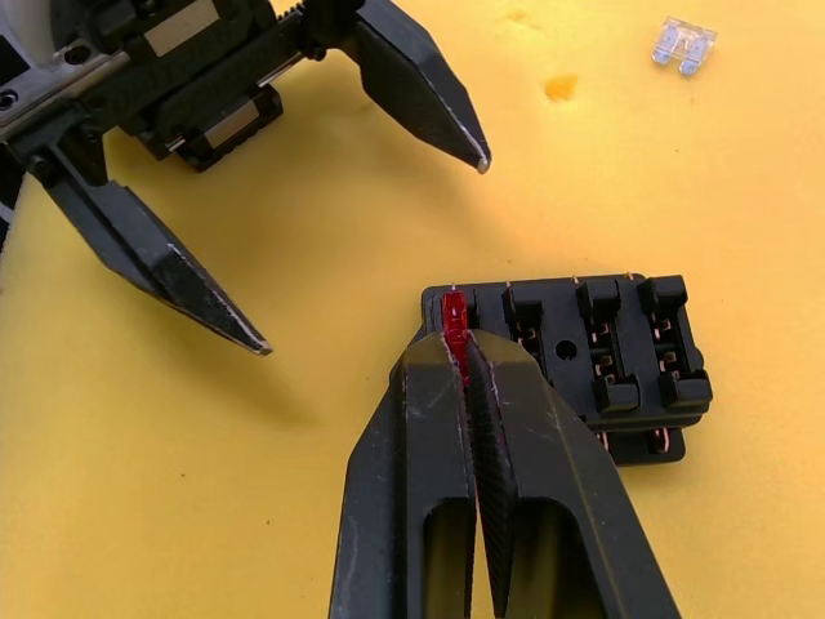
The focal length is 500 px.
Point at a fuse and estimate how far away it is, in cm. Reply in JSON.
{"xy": [686, 41], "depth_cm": 17.4}
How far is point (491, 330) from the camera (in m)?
0.126
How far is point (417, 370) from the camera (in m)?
0.079
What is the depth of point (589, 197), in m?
0.161
